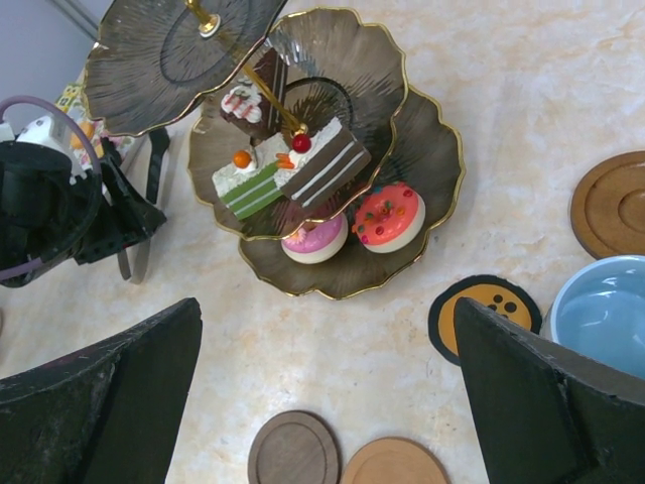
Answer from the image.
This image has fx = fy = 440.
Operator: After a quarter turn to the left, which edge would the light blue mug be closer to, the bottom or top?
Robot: Top
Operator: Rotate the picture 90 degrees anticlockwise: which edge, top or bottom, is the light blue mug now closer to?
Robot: Top
